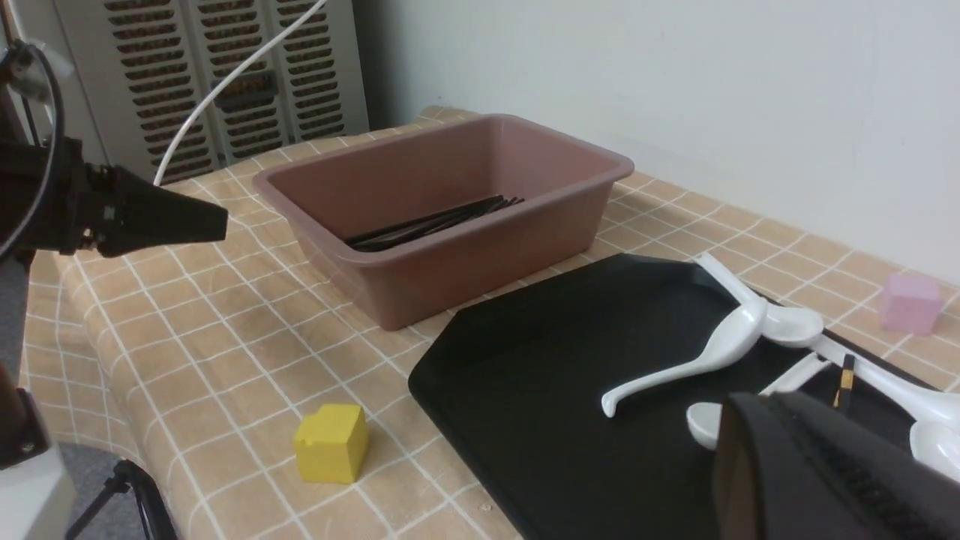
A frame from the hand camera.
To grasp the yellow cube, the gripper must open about 4.9 centimetres.
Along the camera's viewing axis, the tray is 52.4 centimetres out.
